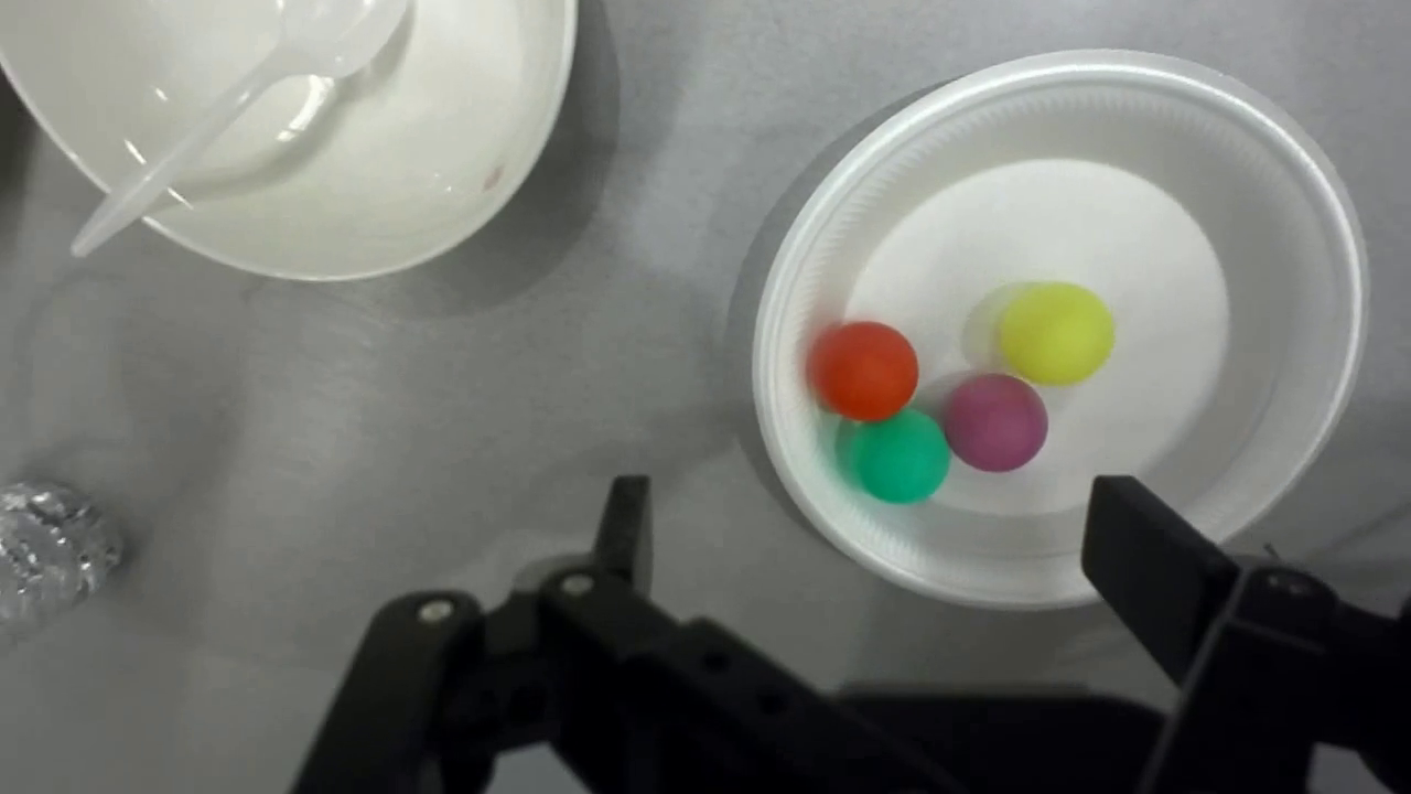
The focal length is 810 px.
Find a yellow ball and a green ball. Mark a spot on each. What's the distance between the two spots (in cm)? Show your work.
Yellow ball: at (1057, 333), depth ≈ 30.0 cm
Green ball: at (903, 455), depth ≈ 31.6 cm
Gap across the image ≈ 7.1 cm
Depth gap = 31.6 - 30.0 = 1.6 cm
Distance = √(gap across the image² + depth gap²) = √(7.1² + 1.6²) = 7.3 cm
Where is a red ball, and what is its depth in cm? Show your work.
Location: (863, 371)
Opposite edges: (806, 371), (918, 371)
Apparent size = 918 - 806 = 112 px
Real size ≈ 4.3 cm
Depth = focal length · real size / apparent size = 810 · 4.3 / 112 = 31.1 cm
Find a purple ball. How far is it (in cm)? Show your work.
Location: (998, 422)
Opposite edges: (947, 440), (1044, 405)
Apparent size = √((1044 - 947)² + (440 - 405)²) = 103 px
Real size ≈ 3.8 cm
Depth = focal length · real size / apparent size = 810 · 3.8 / 103 = 29.9 cm
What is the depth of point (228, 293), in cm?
34.7
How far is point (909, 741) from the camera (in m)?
0.086
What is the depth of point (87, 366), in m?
0.364
